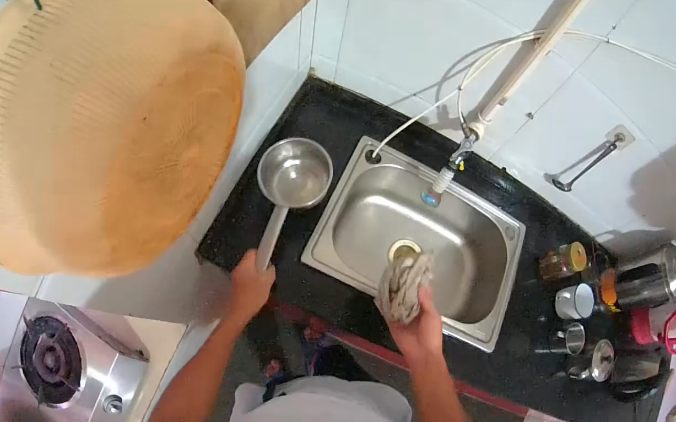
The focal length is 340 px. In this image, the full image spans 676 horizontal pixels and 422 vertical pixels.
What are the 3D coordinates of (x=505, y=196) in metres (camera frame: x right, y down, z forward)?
(0.455, -0.050, 0.838)

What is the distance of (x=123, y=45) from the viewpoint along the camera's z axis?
0.166 m

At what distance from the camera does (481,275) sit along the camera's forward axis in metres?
0.903

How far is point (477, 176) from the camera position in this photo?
84.1cm

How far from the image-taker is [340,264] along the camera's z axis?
2.362 ft

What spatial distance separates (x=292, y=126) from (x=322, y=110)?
0.085 meters

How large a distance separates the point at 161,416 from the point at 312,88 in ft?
2.528

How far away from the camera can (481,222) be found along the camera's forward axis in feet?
2.999

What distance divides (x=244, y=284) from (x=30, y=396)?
66.0 cm

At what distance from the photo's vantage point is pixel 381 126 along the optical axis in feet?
2.707

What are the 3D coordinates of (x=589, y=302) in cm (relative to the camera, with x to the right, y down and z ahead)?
(65.7, 20.6, 66.8)

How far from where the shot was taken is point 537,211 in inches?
32.53

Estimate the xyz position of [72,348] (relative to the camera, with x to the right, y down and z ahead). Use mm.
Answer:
(-598, 298, 542)

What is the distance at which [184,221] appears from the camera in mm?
300

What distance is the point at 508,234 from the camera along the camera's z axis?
0.804 m

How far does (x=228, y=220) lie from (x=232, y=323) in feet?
0.867
